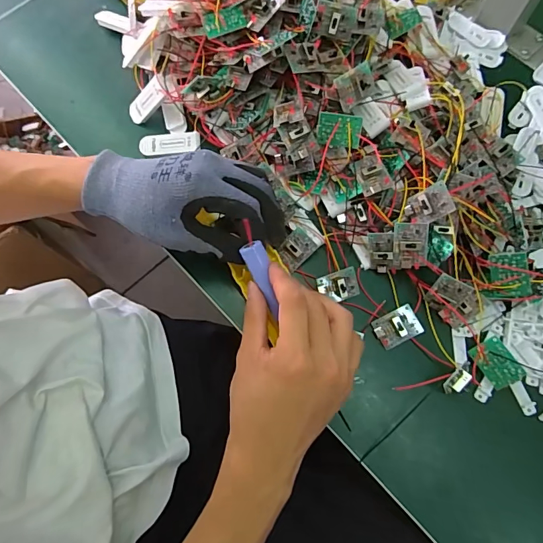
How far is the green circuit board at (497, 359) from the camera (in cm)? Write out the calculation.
Opposite edges: (484, 340), (514, 382)
Real size ≈ 4.1 cm
Size in pixels = √((514 − 484)² + (382 − 340)²) = 52 px
Focal length ≈ 420 px
Depth = focal length × real size ÷ size in pixels = 420 × 4.1 ÷ 52 = 33.1 cm
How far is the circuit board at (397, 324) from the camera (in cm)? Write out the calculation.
Opposite edges: (376, 337), (416, 316)
Real size ≈ 3.7 cm
Size in pixels = √((416 − 376)² + (337 − 316)²) = 45 px
Depth = focal length × real size ÷ size in pixels = 420 × 3.7 ÷ 45 = 34.5 cm
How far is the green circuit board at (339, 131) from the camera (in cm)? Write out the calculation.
Opposite edges: (315, 130), (361, 130)
Real size ≈ 3.8 cm
Size in pixels = 361 − 315 = 46 px
Depth = focal length × real size ÷ size in pixels = 420 × 3.8 ÷ 46 = 34.7 cm
